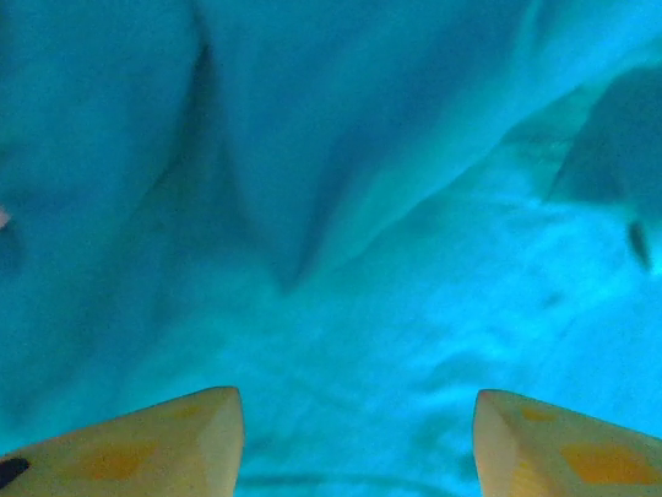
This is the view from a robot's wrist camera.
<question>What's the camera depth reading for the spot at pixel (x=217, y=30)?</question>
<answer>Its depth is about 10.6cm.</answer>
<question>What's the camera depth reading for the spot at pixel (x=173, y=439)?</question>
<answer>Its depth is about 7.1cm.</answer>
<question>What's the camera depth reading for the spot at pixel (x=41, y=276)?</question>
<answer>Its depth is about 9.8cm.</answer>
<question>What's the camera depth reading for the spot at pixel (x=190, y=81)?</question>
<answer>Its depth is about 10.8cm.</answer>
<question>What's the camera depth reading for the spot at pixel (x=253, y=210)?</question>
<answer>Its depth is about 11.6cm.</answer>
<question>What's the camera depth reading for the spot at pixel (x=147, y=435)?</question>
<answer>Its depth is about 7.3cm.</answer>
